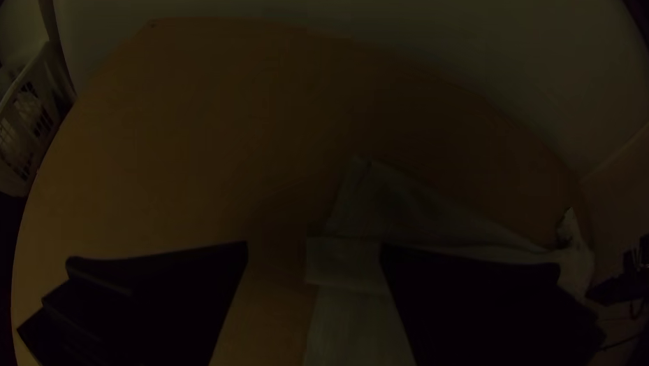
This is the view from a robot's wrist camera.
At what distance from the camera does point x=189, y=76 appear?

22.6 centimetres

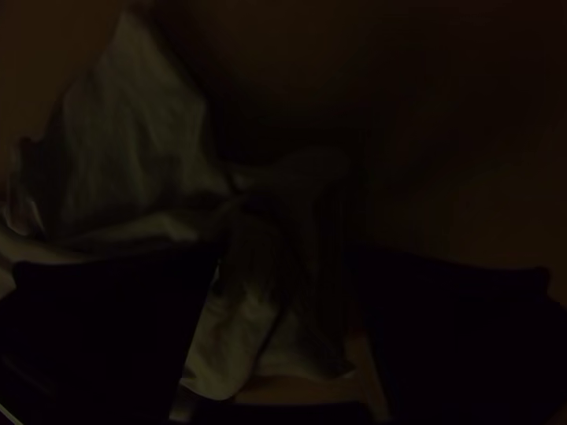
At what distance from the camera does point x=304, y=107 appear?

12.1 centimetres

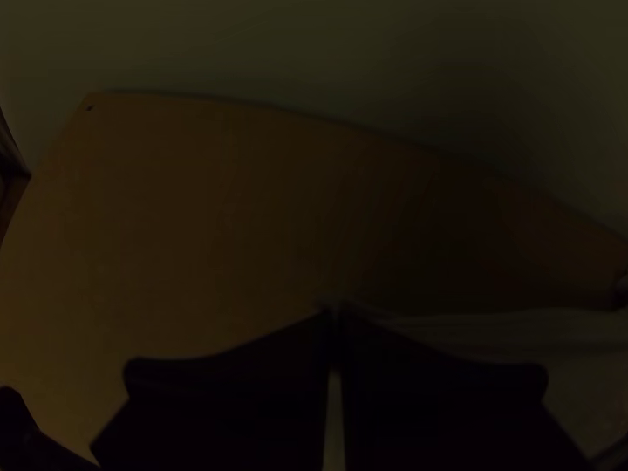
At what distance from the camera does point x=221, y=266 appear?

21.0 centimetres

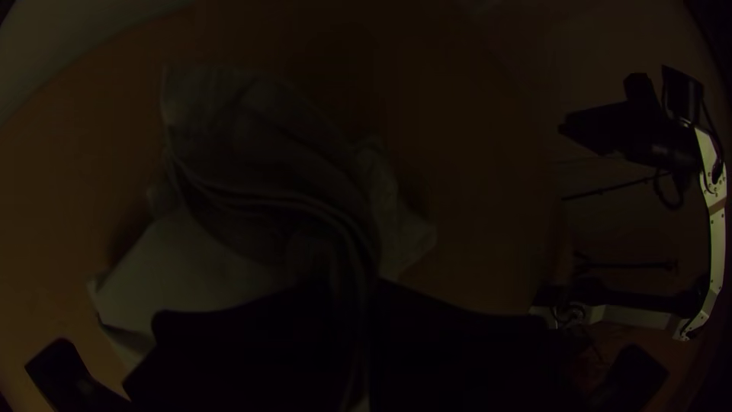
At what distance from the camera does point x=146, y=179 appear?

17.6 centimetres

